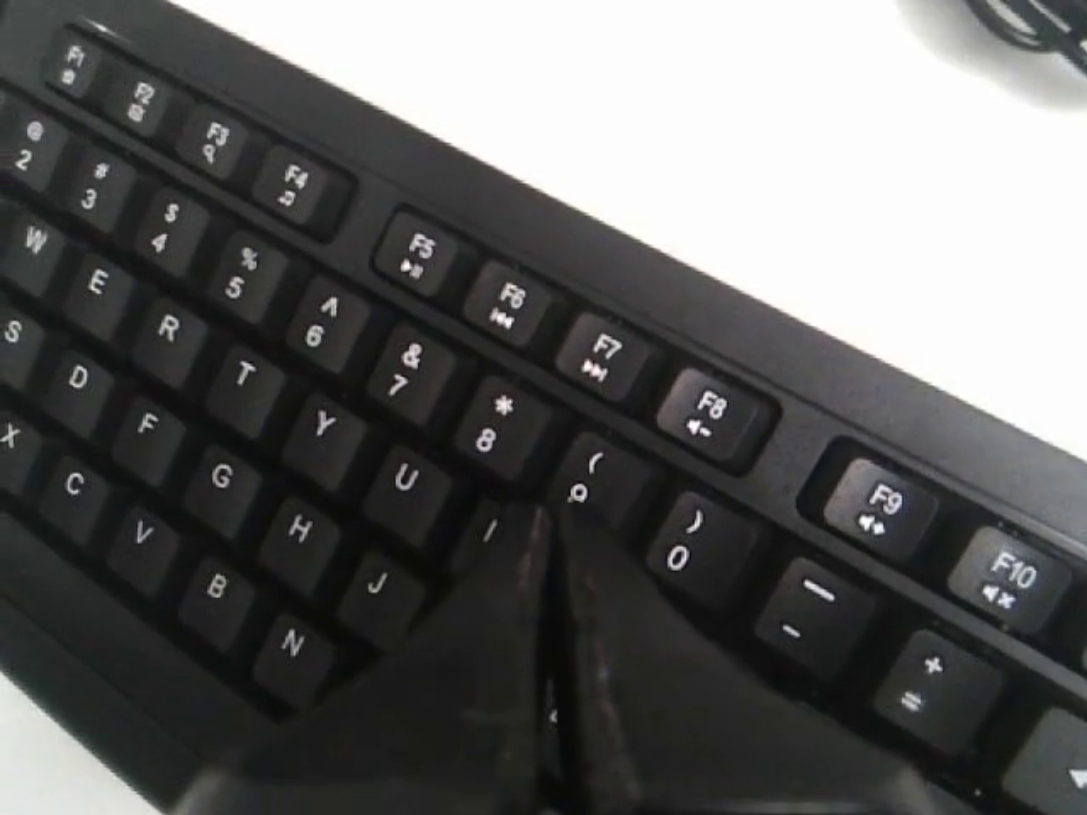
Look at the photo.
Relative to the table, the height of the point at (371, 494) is 2cm.
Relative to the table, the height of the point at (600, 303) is 2cm.
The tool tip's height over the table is 4cm.
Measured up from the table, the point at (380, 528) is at 2cm.
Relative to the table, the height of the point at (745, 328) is 2cm.
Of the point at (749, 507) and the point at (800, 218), the point at (800, 218) is lower.
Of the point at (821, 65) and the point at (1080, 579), the point at (821, 65) is lower.
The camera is 16cm above the table.
